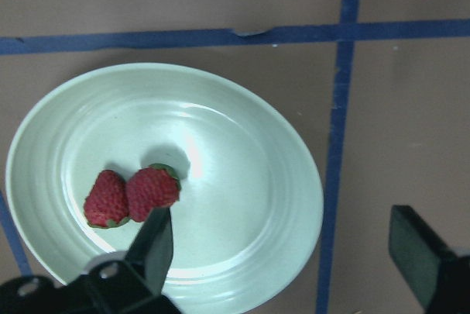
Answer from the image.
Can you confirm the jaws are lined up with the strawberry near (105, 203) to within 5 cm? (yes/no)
No
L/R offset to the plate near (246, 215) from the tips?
Left 1.8 cm
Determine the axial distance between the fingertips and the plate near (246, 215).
About 8.2 cm
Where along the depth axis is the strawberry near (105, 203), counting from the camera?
About 22.0 cm
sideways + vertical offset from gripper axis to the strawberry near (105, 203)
Left 10.3 cm, down 2.0 cm
